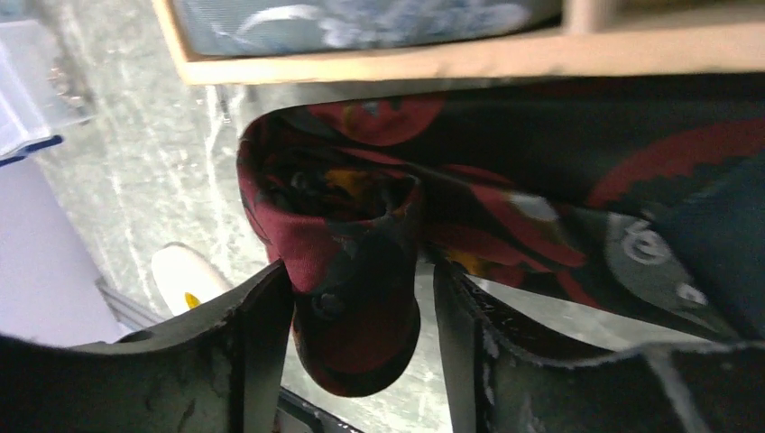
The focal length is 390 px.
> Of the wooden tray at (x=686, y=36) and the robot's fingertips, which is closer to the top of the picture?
The wooden tray at (x=686, y=36) is nearer the top of the picture than the robot's fingertips.
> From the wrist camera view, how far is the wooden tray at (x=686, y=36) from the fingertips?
The gap from the gripper tips to the wooden tray is around 0.116 metres.
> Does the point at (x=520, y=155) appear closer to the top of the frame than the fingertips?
Yes.
